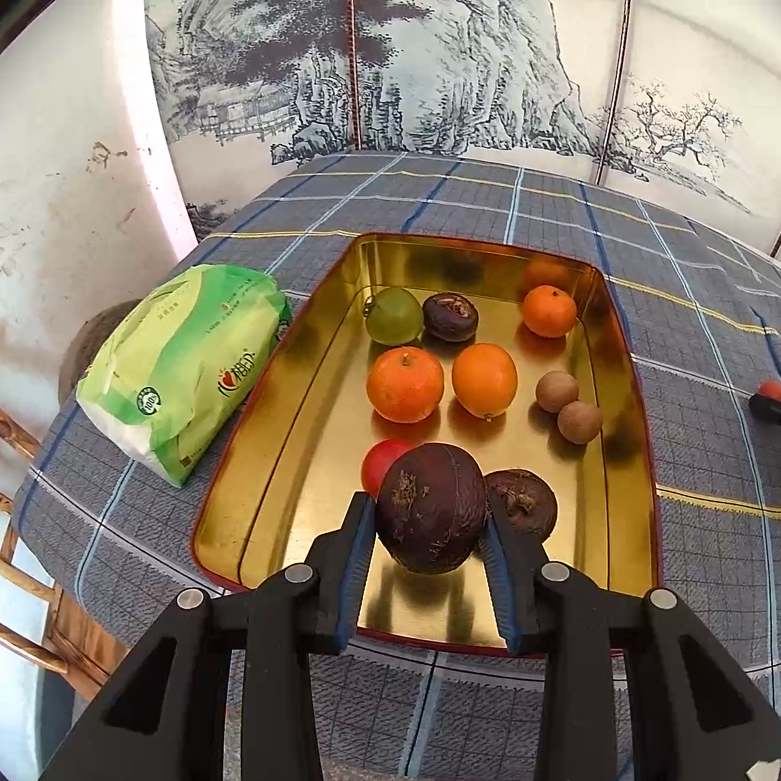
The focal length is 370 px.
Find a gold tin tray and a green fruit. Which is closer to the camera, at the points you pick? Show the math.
Gold tin tray: pixel (285, 432), depth ≈ 19.1 cm
Green fruit: pixel (393, 315), depth ≈ 21.9 cm
Depths: 19.1 < 21.9
Answer: gold tin tray
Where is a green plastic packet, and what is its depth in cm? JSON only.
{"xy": [177, 361], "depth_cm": 16.5}
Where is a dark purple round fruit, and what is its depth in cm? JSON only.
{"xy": [430, 510], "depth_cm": 10.2}
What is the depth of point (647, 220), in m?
0.432
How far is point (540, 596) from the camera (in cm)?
7.0
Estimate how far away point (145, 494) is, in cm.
17.0
